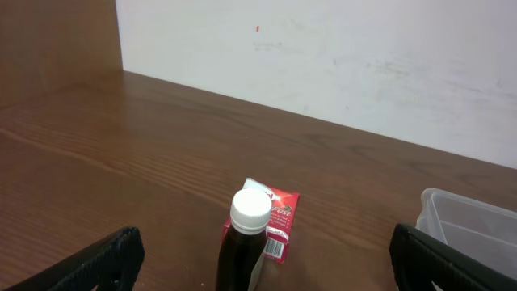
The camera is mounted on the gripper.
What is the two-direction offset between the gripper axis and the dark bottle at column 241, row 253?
1.4 centimeters left, 8.6 centimeters down
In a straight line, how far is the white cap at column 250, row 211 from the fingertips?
around 9.1 centimeters
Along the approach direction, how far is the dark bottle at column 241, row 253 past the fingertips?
around 7.0 centimeters
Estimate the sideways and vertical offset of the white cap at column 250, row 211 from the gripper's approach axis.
0.7 centimeters left, 5.1 centimeters down
